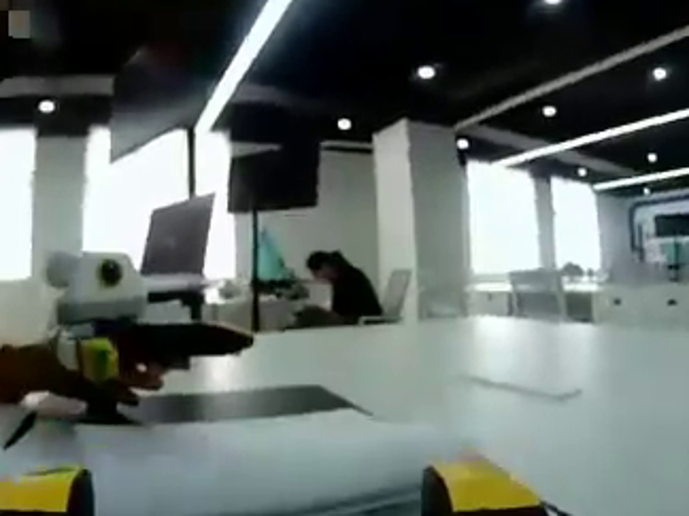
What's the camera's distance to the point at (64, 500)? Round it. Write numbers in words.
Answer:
Seven centimetres.
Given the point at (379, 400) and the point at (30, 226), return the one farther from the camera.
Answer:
The point at (30, 226).
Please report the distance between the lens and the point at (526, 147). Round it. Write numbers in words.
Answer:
Five hundred seventy centimetres.
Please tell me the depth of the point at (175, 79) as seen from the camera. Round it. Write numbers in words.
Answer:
One hundred eleven centimetres.
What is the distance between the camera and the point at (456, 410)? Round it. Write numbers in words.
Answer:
Forty-two centimetres.
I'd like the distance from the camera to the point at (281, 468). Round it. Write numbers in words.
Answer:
Twenty-four centimetres.
